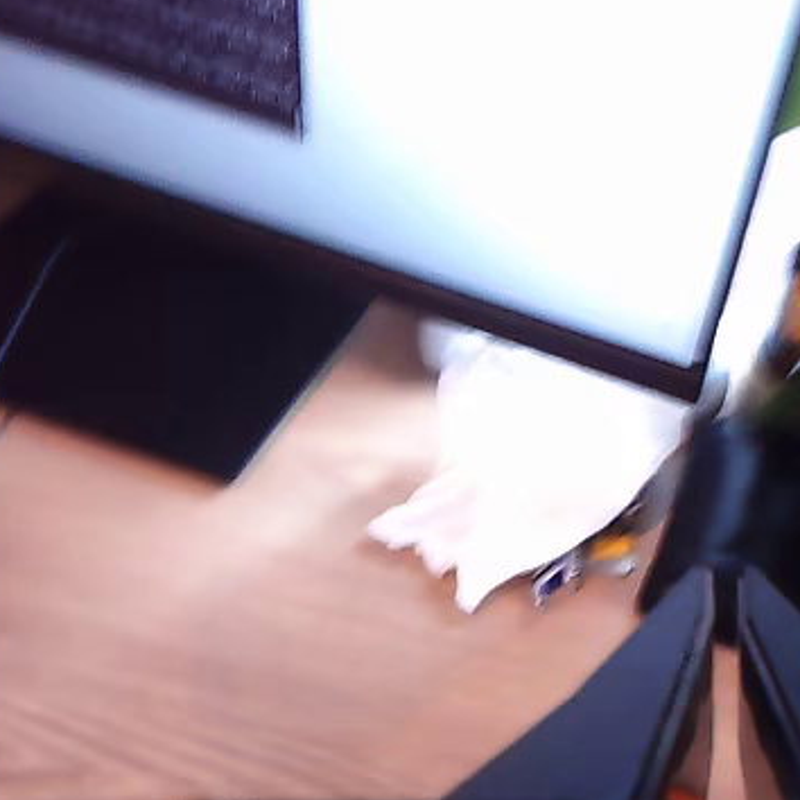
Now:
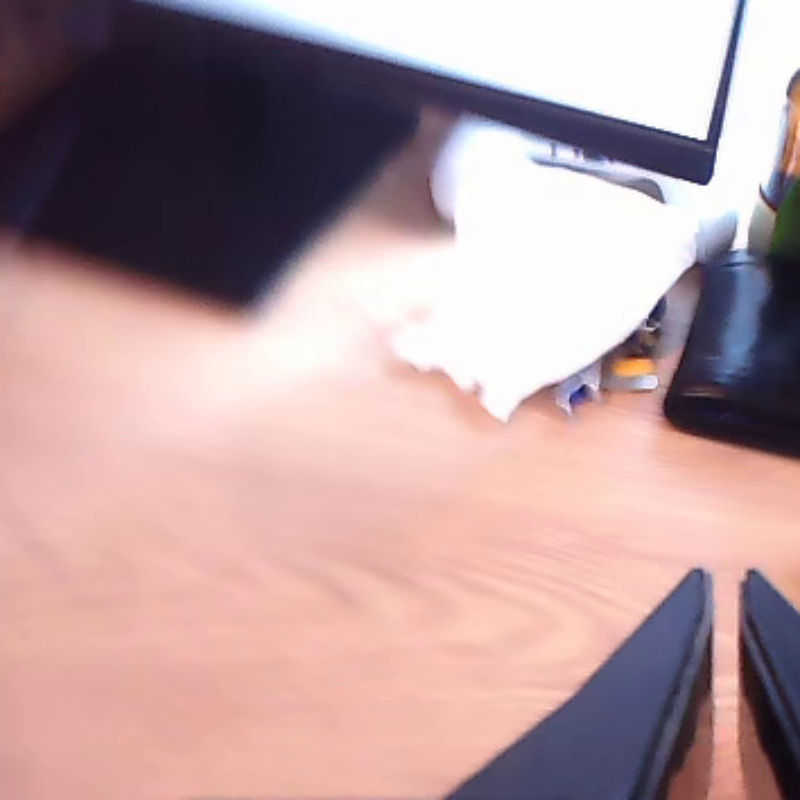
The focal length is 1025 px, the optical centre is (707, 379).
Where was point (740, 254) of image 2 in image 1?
[732, 423]
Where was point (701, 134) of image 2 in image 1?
[688, 360]
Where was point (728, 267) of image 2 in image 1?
[720, 437]
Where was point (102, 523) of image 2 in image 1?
[54, 728]
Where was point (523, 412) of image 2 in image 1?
[493, 601]
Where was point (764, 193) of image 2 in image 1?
[759, 357]
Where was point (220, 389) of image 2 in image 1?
[184, 568]
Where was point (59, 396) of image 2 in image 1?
[19, 574]
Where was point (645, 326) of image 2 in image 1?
[628, 510]
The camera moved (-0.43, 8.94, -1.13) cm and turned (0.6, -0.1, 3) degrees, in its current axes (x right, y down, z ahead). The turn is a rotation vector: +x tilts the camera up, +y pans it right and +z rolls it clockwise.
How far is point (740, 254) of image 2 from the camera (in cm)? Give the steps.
Match in image 1: (732, 423)
Lens distortion: small
Corrected for the turn = (732, 423) rotated by (-0.6, 0.1, -3) degrees = (736, 432)
Shift in y = 432 - 254 = 178 px
Pixels from centre = 432 - 379 = 53 px
Depth = (focal length * move down - pixels from centre * move ahead) / shift = (1025 * 8.94 - 53 * (-1.13)) / 178 = (9163.5 - (-59.89)) / 178 = 9223.39 / 178 = 51.8 cm
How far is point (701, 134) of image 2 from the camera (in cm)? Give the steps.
Match in image 1: (688, 360)
Lens distortion: small
Corrected for the turn = (688, 360) rotated by (-0.6, 0.1, -3) degrees = (689, 372)
Shift in y = 372 - 134 = 238 px
Pixels from centre = 372 - 379 = -7 px
Depth = (focal length * move down - pixels from centre * move ahead) / shift = (1025 * 8.94 - (-7) * (-1.13)) / 238 = (9163.5 - 7.91) / 238 = 9155.59 / 238 = 38.5 cm
